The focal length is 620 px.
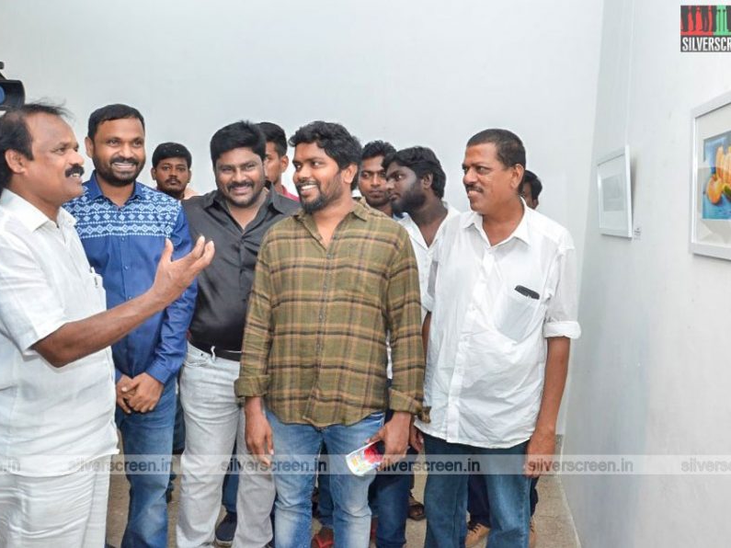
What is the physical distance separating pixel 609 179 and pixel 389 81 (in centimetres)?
147

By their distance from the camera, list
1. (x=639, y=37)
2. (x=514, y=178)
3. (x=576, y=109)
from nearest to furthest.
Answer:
1. (x=514, y=178)
2. (x=639, y=37)
3. (x=576, y=109)

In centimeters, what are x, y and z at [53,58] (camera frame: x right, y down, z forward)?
(-191, -132, 380)

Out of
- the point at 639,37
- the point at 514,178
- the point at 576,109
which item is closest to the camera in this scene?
the point at 514,178

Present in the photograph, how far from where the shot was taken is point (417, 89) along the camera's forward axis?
139 inches

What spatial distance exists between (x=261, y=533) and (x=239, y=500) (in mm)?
139

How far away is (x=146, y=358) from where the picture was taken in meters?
1.99

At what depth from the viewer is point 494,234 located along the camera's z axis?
189 cm

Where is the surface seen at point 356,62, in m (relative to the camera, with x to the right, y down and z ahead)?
(-0.05, -1.21, 3.57)

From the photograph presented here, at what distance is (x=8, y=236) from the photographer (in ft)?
4.39

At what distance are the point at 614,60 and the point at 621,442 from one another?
1.73 meters

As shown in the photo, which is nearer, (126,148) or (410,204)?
(126,148)

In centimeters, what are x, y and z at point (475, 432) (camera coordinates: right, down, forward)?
(33, 47, 185)

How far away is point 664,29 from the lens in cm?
203

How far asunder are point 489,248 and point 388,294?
333 mm

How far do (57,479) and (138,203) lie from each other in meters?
0.92

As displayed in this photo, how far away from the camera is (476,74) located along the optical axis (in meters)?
3.47

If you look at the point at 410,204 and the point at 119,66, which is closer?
the point at 410,204

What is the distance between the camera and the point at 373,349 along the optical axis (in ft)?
5.93

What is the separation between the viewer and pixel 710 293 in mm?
1470

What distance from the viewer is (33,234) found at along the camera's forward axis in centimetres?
140

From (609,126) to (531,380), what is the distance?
1559 mm
